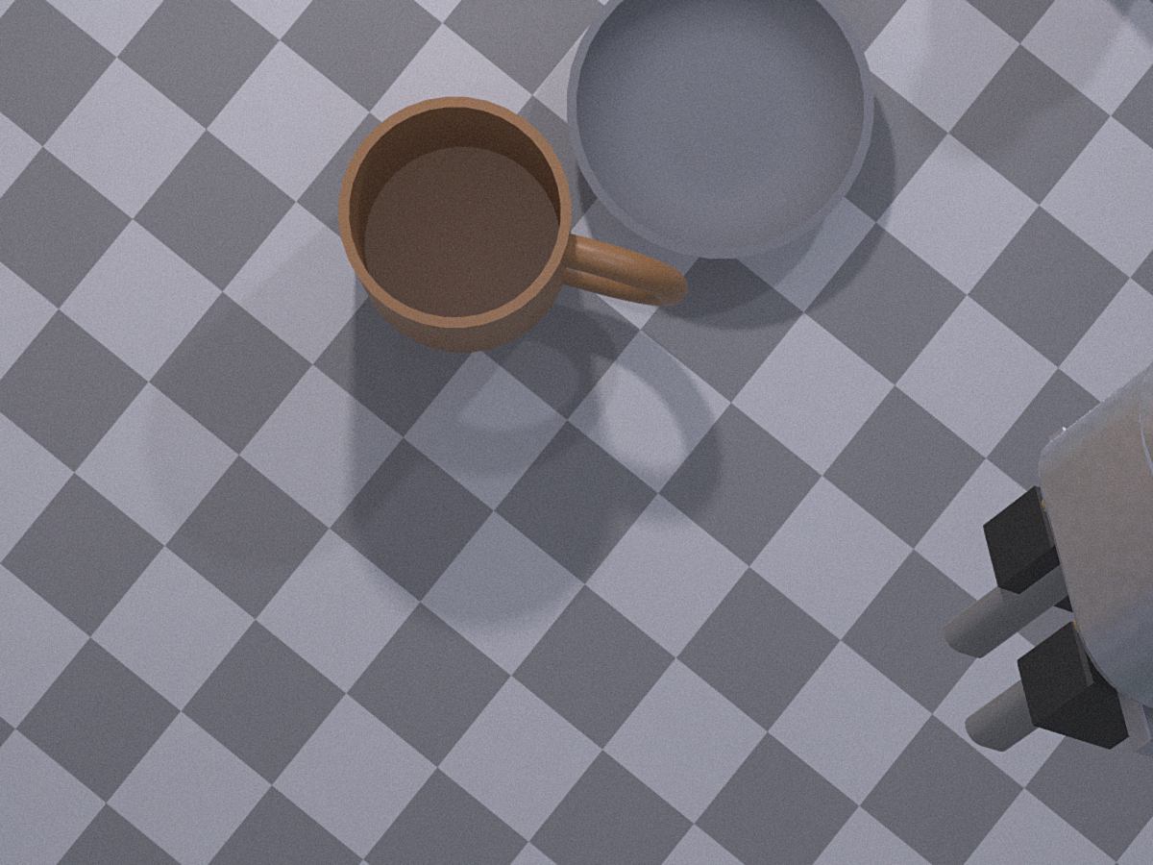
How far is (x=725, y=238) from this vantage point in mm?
951

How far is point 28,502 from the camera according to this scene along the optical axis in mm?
960

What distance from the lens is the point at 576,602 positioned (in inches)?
37.74

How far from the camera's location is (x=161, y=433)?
3.154 feet

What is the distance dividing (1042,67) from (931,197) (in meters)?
0.053

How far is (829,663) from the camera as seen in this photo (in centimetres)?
95.8

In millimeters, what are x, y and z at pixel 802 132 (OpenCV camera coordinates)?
(69, -92, 964)

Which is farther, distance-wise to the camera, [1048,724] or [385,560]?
[385,560]

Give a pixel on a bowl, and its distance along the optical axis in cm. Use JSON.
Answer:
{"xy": [720, 119], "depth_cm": 96.5}

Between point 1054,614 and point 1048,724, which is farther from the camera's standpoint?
point 1054,614

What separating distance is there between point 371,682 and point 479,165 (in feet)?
0.529

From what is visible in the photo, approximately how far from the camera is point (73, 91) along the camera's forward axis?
0.968 metres

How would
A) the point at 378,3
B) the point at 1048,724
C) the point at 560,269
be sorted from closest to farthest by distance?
the point at 1048,724, the point at 560,269, the point at 378,3

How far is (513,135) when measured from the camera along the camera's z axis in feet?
2.996

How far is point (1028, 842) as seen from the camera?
3.131 feet

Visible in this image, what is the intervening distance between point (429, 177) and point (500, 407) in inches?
2.89

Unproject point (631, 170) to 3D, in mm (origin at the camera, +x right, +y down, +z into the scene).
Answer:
(17, -80, 960)

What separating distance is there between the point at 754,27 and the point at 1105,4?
109mm
